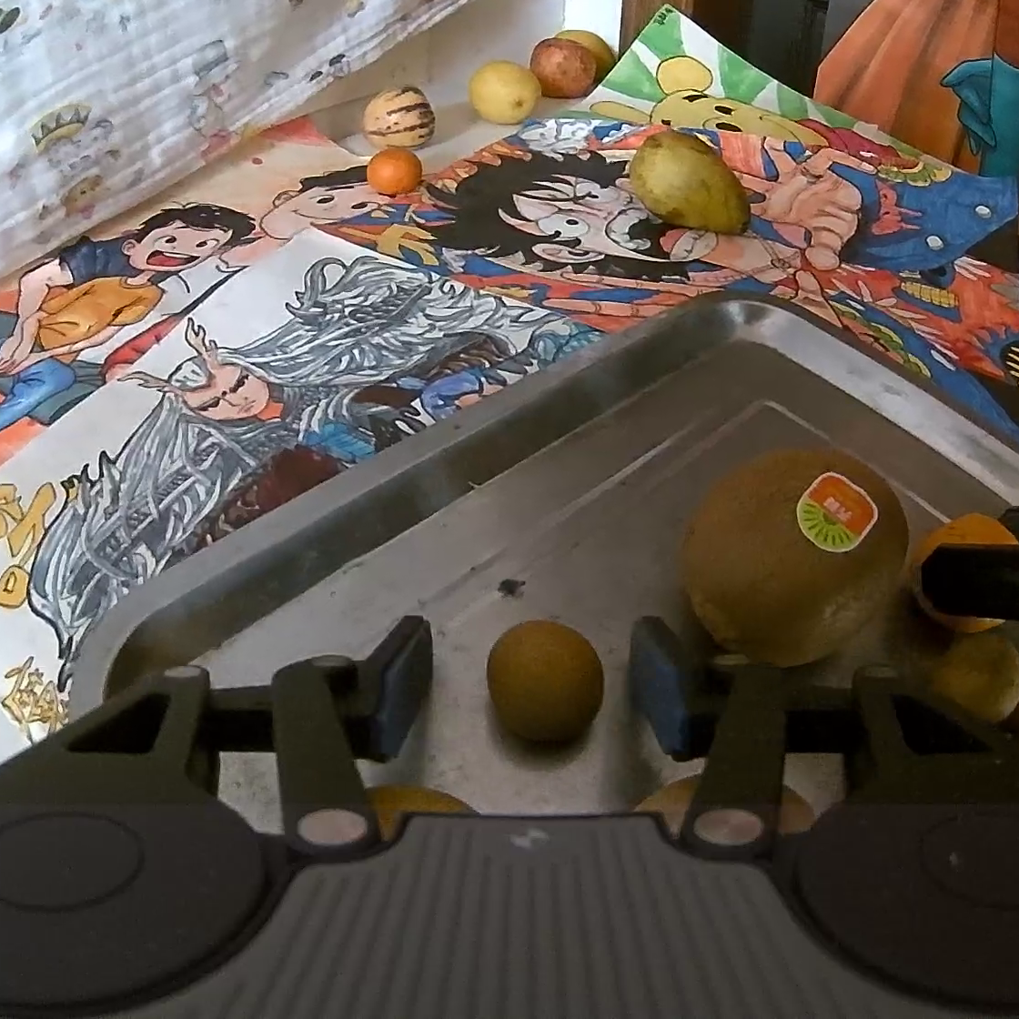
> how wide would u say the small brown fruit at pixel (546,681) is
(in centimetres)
2.8cm
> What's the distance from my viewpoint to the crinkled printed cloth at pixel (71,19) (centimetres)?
22.7cm
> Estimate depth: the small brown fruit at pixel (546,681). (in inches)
5.8in
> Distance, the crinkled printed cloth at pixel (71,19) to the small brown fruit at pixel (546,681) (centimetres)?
37.6cm
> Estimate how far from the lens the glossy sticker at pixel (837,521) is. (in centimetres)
14.7cm
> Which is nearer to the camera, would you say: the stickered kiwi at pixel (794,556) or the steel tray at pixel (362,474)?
the stickered kiwi
